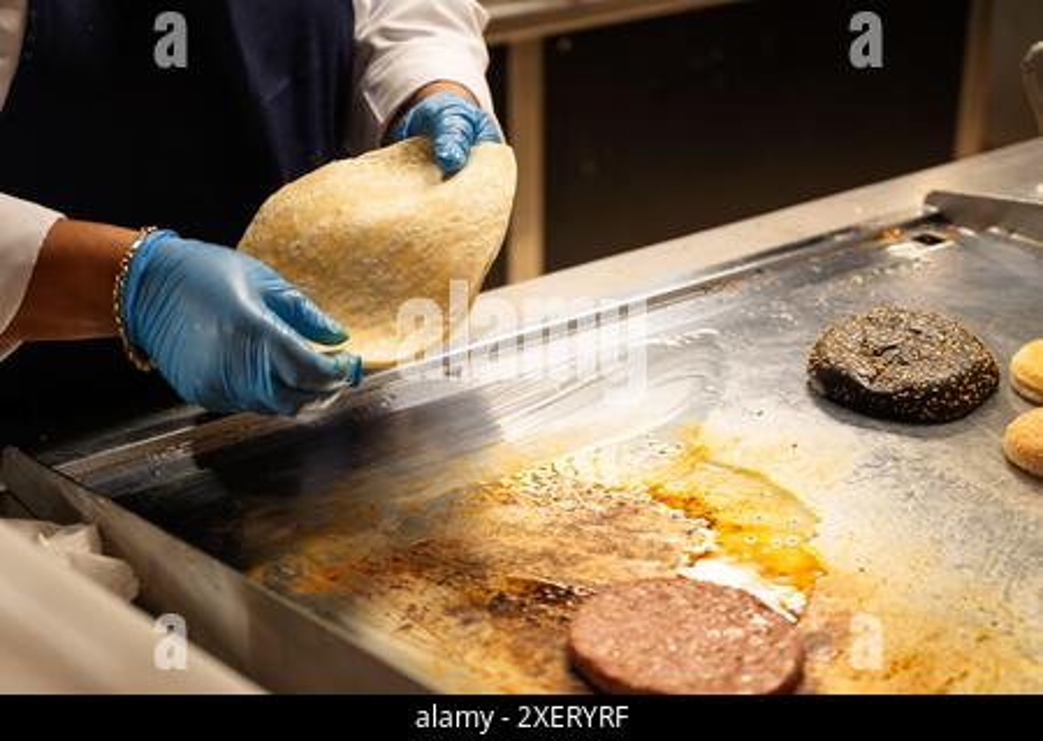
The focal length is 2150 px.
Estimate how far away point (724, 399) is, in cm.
152.3
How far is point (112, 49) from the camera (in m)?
1.489
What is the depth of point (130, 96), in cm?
150.7
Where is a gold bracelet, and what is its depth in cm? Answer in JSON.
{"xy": [119, 302], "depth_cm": 133.7}
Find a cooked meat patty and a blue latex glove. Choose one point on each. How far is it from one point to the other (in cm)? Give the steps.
Cooked meat patty: at (684, 640), depth ≈ 120.8 cm
Blue latex glove: at (230, 329), depth ≈ 128.3 cm
Gap across the image ≈ 31.8 cm
Depth gap = 128.3 - 120.8 = 7.5 cm
Distance = sqrt(gap across the image^2 + depth gap^2) = sqrt(31.8^2 + 7.5^2) = 32.7 cm
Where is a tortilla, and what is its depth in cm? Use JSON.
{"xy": [390, 241], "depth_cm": 135.2}
